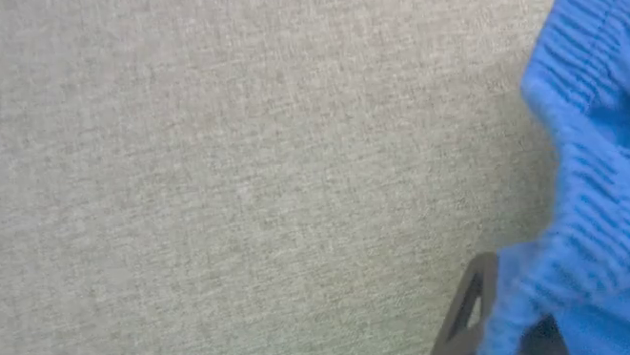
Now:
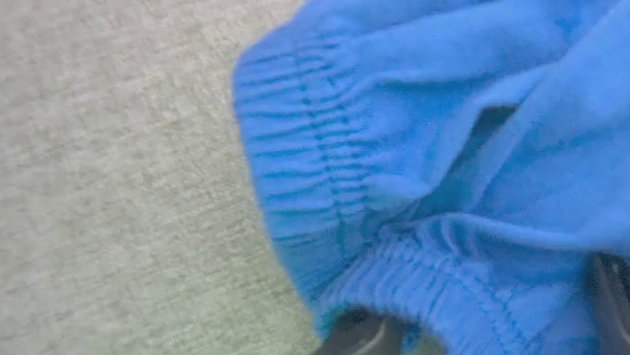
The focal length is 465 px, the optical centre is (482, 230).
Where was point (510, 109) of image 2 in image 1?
out of view
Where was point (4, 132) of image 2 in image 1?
[395, 84]
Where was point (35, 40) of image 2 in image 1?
[413, 29]
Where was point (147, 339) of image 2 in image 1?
[476, 222]
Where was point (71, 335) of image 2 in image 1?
[432, 213]
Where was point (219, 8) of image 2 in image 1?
[525, 24]
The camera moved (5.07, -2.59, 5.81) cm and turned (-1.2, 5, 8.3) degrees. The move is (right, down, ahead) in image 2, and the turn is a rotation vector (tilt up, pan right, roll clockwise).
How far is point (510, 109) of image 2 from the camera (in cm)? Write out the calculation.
In image 1: out of view, so can't triangulate
Estimated depth ≈ 9.2 cm
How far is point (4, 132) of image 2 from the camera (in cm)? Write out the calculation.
In image 1: (395, 84)
Lens distortion: too large to triangulate
Estimated depth ≈ 9.2 cm
